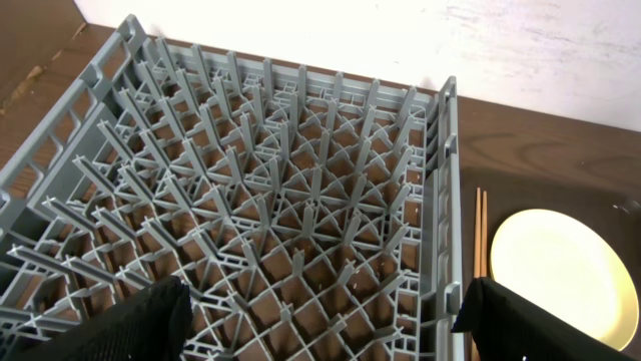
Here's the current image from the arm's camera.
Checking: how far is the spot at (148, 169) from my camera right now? Maybe 17.8 inches.
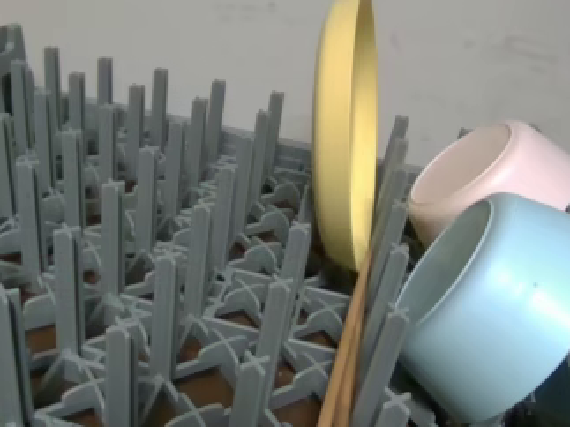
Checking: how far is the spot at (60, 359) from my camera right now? Maybe 11.7 inches.
